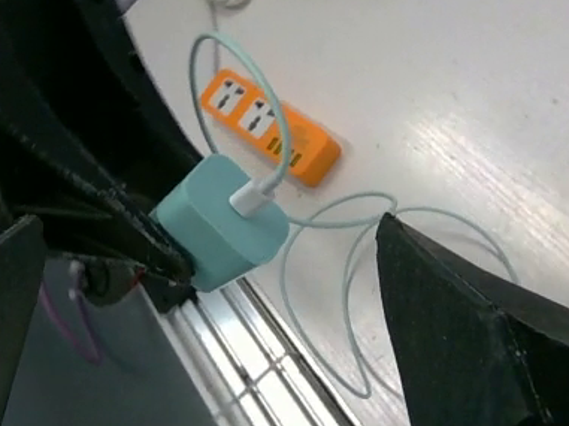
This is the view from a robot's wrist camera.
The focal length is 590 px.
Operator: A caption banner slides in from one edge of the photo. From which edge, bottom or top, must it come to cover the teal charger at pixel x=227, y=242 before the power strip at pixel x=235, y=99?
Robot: Bottom.
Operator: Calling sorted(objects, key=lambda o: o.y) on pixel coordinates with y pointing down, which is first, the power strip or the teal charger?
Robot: The power strip.
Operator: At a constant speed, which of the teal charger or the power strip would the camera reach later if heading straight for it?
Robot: The power strip.
